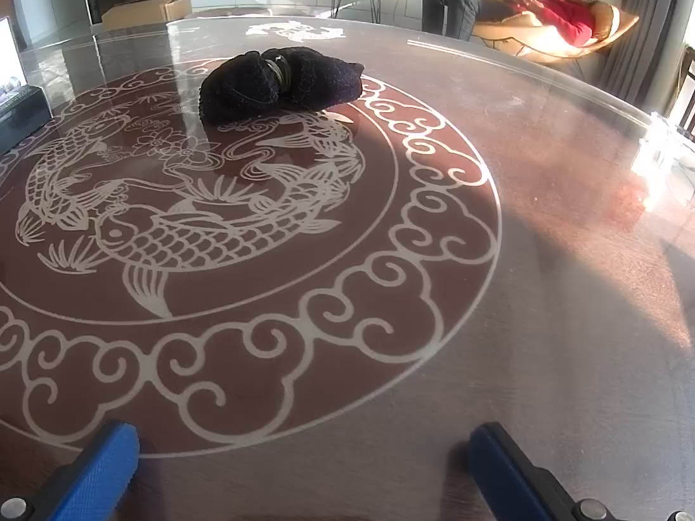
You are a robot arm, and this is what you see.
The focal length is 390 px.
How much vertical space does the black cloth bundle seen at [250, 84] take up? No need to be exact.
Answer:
41 millimeters.
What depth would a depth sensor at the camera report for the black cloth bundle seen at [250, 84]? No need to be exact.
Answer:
189 millimeters.
